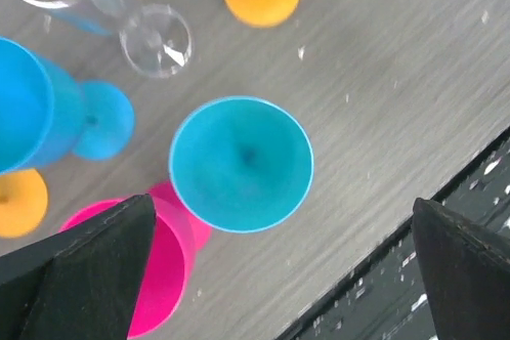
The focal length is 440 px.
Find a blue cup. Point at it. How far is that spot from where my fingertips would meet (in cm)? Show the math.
Where the fingertips would meet: pixel (280, 206), depth ≈ 14.9 cm
Blue cup: pixel (1, 112), depth ≈ 32.4 cm
Forward = object depth - fingertip depth = 32.4 - 14.9 = 17.5 cm
Right of the fingertips ≈ -20.9 cm
Down from the fingertips ≈ -4.7 cm
Straight-line distance = √(forward² + right² + down²) = √(17.5² + (-20.9)² + (-4.7)²) = 27.7 cm
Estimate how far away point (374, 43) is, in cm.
42.9
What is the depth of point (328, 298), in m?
0.440
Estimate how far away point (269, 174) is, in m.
0.356
